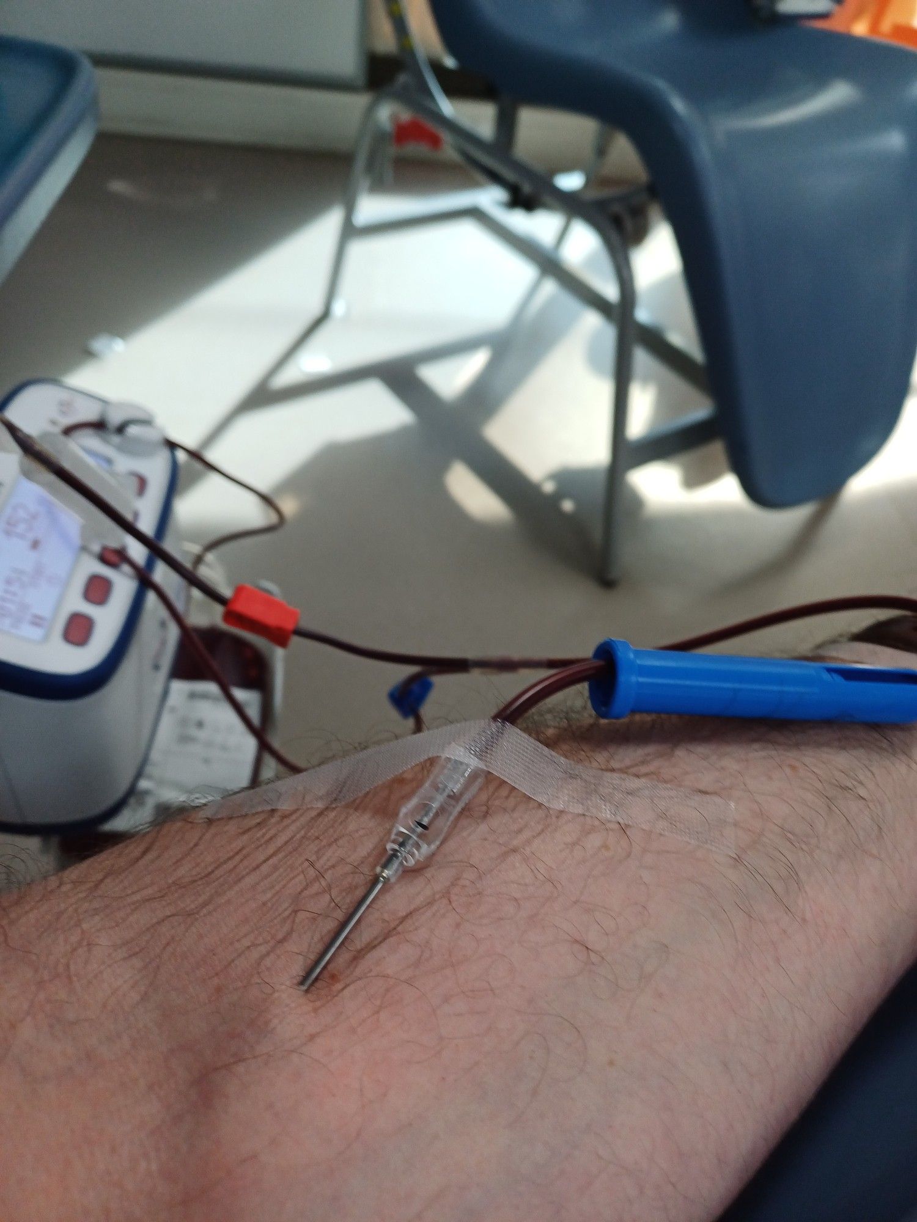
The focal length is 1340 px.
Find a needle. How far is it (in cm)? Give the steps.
Location: (351, 920)
Edge pixels: (301, 990), (400, 852)
Span in the image = sqrt((400 - 301)^2 + (990 - 852)^2) = 170 px
Physical span ≈ 2.3 cm
Depth = focal length * physical span / span in the image = 1340 * 2.3 / 170 = 18.1 cm
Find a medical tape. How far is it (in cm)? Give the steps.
Location: (508, 768)
Edge pixels: (200, 809), (732, 805)
Span in the image = sqrt((732 - 200)^2 + (809 - 805)^2) = 532 px
Physical span ≈ 7.9 cm
Depth = focal length * physical span / span in the image = 1340 * 7.9 / 532 = 19.9 cm
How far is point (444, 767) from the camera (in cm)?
19.6
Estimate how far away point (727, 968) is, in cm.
18.7
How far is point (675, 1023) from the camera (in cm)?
18.2
